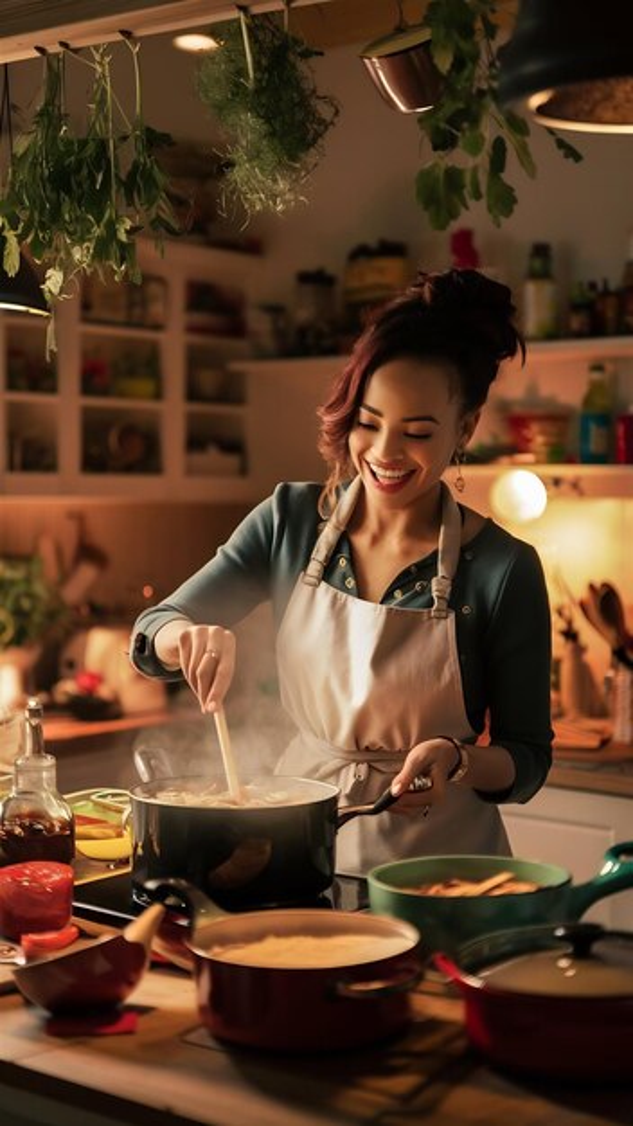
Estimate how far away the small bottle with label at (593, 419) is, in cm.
447.7
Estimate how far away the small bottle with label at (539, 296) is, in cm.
453.5
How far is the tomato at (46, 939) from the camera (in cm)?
167.7
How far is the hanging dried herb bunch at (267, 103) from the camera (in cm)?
217.2
